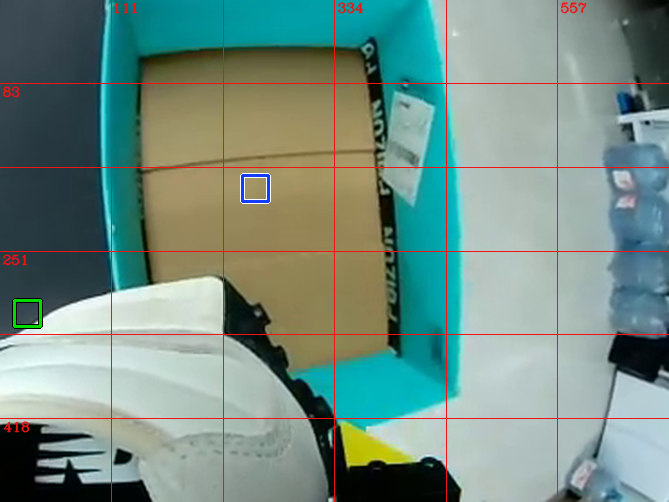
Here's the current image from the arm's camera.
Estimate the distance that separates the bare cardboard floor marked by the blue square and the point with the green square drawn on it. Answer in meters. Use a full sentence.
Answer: Taking depth into account, the bare cardboard floor marked by the blue square and the point with the green square drawn on it are 0.304 m apart.
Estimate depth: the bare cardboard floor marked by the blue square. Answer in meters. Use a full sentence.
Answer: The distance between the lens and the bare cardboard floor marked by the blue square is 0.411 m.
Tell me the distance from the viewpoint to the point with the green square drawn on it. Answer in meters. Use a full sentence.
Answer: Relative to the camera, the point with the green square drawn on it sits at a depth of 0.328 m.
